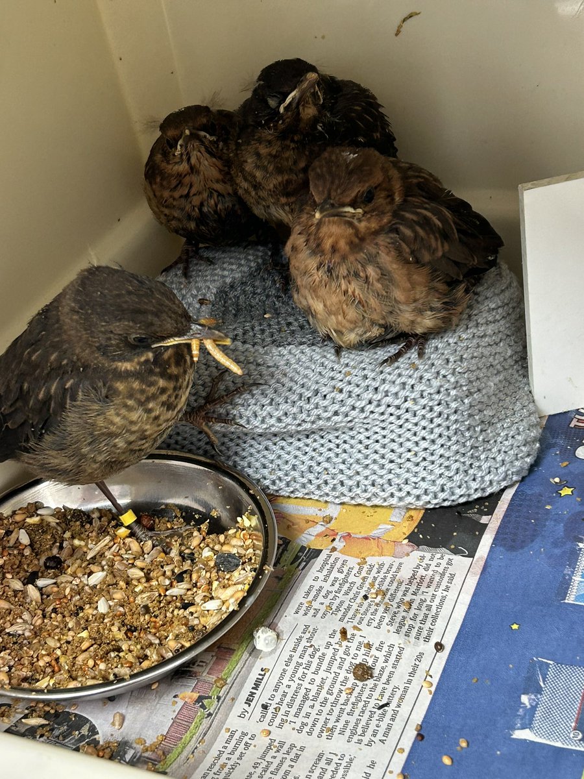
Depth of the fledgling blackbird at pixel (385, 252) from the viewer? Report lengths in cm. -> 65.2 centimeters
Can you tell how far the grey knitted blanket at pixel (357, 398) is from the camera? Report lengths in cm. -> 67.1 centimeters
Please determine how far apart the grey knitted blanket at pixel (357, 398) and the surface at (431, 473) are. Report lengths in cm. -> 5.9 centimeters
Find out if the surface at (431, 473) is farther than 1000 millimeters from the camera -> No
